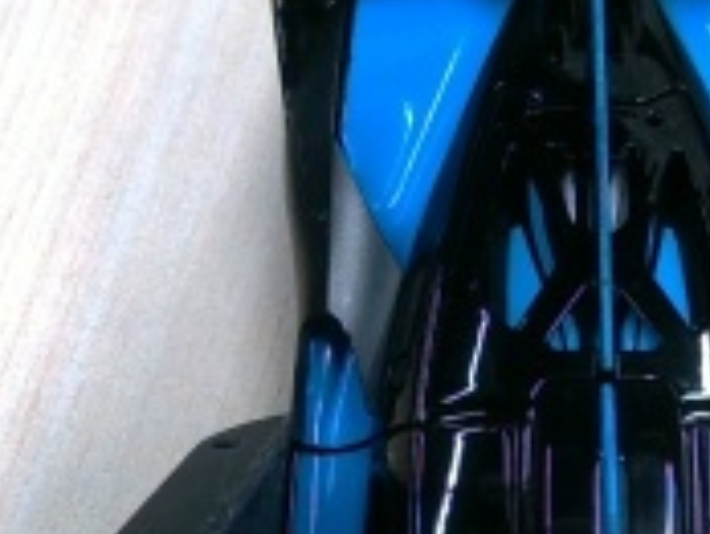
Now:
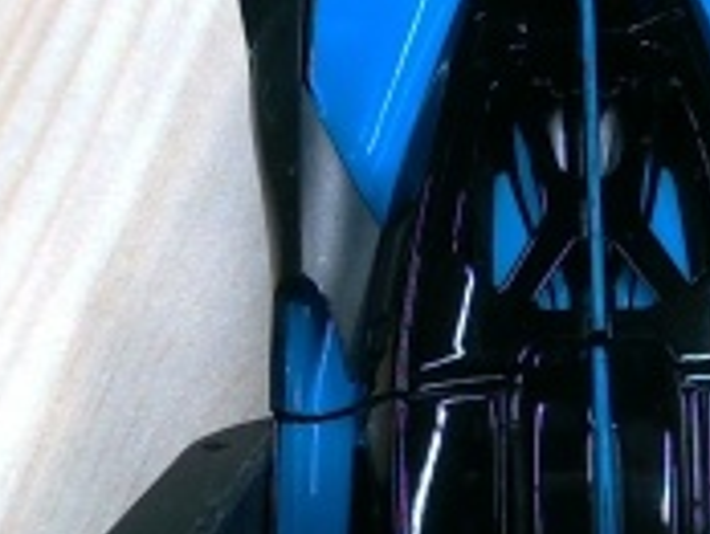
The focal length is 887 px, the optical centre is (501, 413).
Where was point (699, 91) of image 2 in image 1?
moved
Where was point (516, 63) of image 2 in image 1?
moved
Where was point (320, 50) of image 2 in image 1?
moved
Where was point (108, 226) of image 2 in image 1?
out of view
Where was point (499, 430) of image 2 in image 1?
moved
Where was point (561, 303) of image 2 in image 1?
moved
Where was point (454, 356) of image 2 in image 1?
moved
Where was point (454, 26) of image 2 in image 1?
moved
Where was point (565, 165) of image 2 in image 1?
moved
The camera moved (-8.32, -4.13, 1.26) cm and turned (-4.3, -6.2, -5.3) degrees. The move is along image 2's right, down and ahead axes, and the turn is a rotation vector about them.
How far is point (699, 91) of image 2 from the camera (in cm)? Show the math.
Match in image 1: it moved, so can't triangulate
Estimated depth ≈ 7.6 cm
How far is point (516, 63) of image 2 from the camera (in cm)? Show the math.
Match in image 1: it moved, so can't triangulate
Estimated depth ≈ 7.8 cm
